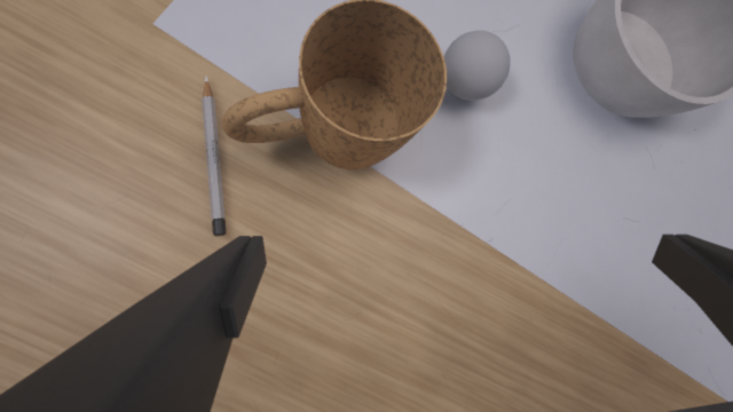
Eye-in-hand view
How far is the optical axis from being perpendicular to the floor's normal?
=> around 76°
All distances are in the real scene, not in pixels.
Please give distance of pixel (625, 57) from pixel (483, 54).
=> around 0.09m
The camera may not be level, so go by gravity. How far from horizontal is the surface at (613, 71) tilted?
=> around 83°
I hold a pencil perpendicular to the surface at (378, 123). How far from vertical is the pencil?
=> around 0°
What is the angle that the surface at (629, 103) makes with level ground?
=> around 78°
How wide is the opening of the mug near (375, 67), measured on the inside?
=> around 0.07m
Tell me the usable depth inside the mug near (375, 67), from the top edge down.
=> around 0.07m
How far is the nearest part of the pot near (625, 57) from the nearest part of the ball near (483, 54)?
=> around 0.06m
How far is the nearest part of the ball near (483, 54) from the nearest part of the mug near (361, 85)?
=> around 0.03m
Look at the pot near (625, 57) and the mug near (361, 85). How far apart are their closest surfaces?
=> around 0.13m
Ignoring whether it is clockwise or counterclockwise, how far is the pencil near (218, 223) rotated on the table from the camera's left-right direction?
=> around 82°
